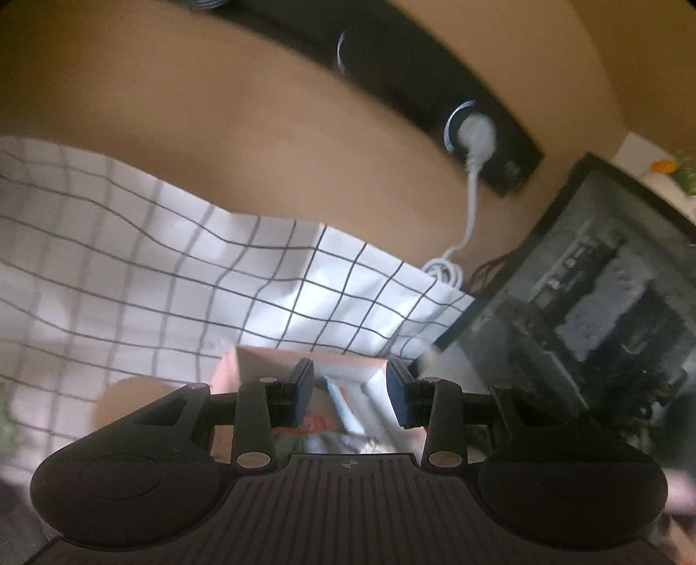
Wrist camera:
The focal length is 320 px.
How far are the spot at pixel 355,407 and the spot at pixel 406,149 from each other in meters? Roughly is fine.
0.29
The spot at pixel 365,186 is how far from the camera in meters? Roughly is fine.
0.33
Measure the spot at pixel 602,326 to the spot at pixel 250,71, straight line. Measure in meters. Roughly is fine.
0.41
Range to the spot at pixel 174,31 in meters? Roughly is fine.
0.17
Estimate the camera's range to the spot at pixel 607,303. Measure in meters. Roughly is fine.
0.26
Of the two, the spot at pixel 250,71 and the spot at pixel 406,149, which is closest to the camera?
spot at pixel 250,71
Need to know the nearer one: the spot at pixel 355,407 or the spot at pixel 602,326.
spot at pixel 602,326
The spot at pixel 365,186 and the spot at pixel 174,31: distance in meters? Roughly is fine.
0.24
